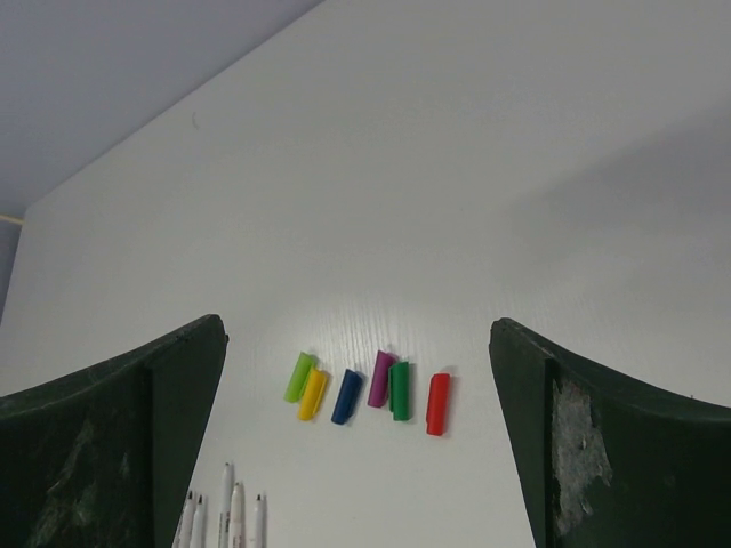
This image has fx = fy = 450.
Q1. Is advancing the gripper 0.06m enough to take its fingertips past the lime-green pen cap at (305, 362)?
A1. Nope

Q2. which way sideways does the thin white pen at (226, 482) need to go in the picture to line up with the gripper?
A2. Right

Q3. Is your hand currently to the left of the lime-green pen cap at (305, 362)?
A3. Nope

